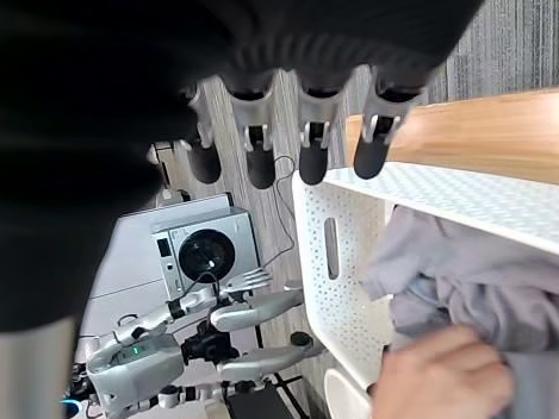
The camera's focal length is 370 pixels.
### how far away is the spot at 505,162 from the camera in this shot
Measure in cm.
35.6

### Estimate how far the spot at 339,95 lies from the spot at 540,382 in the physical scene. Measure in cm.
23.7

### What's the straight distance from the spot at 347,257 over to the spot at 556,31? Measure in cm.
57.3

